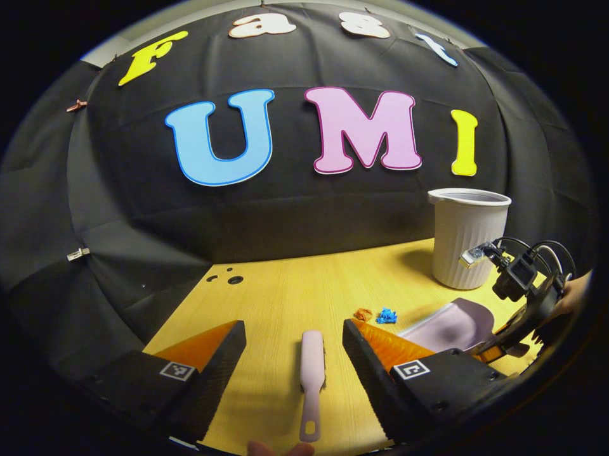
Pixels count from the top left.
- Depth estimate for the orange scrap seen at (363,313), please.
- 375 millimetres
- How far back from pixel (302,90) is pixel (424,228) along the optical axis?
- 188 millimetres
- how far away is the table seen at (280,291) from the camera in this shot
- 505 millimetres
